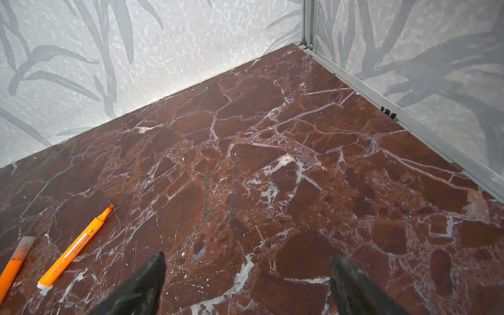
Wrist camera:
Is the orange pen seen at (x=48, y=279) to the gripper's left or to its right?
Left, judging by the image.
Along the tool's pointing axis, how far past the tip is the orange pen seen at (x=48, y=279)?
Close to 3.6 inches.
